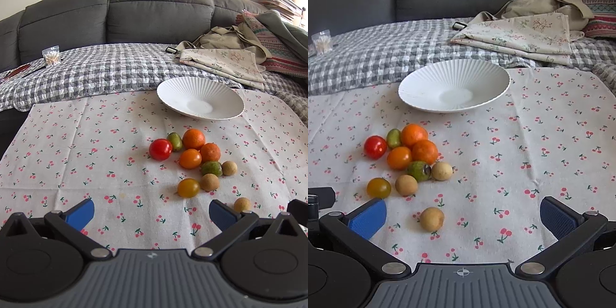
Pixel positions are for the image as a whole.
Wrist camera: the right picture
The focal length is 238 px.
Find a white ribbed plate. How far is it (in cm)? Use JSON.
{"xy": [454, 88], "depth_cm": 49.6}
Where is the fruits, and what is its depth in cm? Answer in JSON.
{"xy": [408, 158], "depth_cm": 32.9}
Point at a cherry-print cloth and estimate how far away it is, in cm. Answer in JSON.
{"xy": [543, 145], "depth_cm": 34.7}
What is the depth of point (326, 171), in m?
0.344
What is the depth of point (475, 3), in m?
0.854
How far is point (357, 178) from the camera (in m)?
0.323
